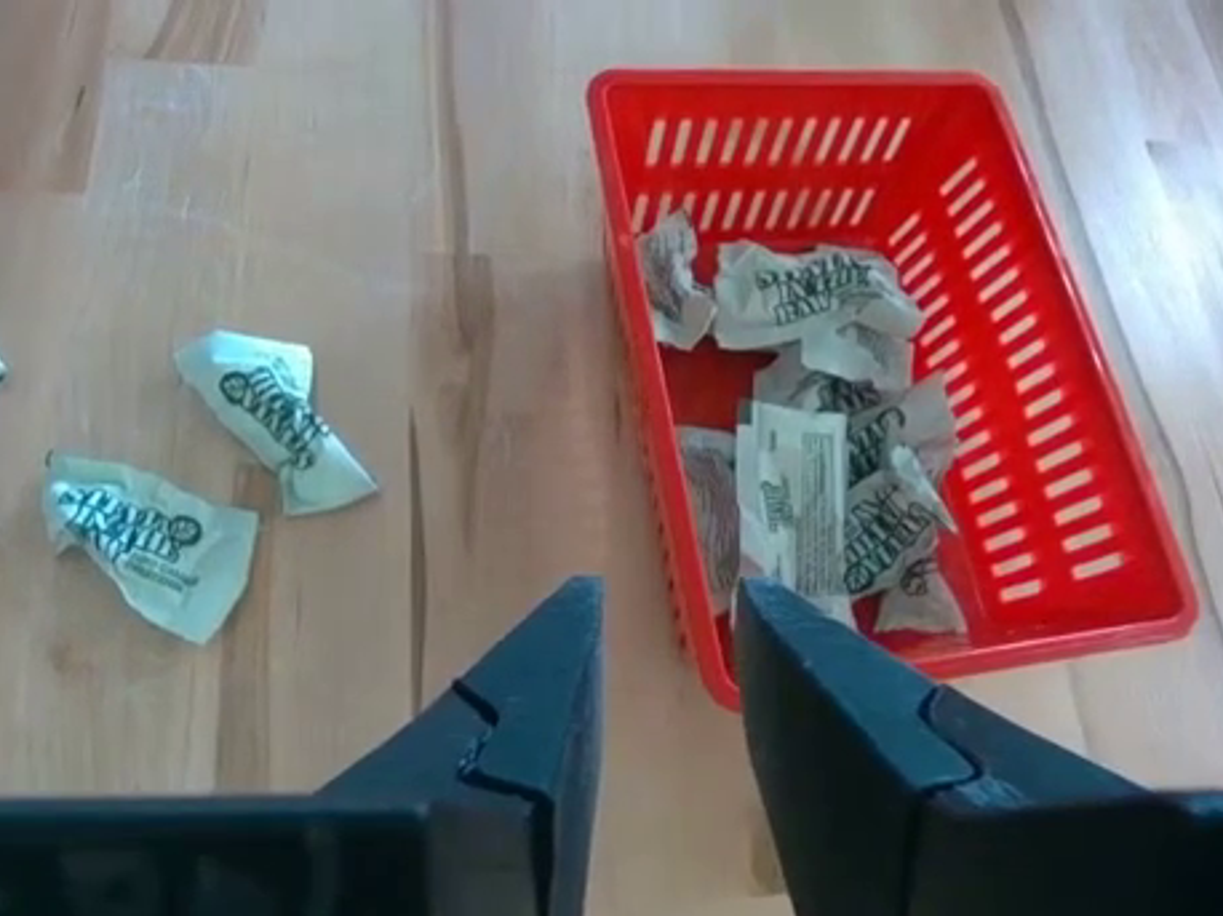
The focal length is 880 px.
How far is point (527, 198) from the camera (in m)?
0.260
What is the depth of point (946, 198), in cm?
24.4
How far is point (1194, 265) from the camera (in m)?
0.299
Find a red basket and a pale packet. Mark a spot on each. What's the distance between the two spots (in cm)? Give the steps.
Red basket: at (805, 158), depth ≈ 24.1 cm
Pale packet: at (169, 543), depth ≈ 20.0 cm
Gap in the image plane ≈ 18.7 cm
Depth gap = 24.1 - 20.0 = 4.1 cm
Distance = sqrt(gap in the image plane^2 + depth gap^2) = sqrt(18.7^2 + 4.1^2) = 19.1 cm
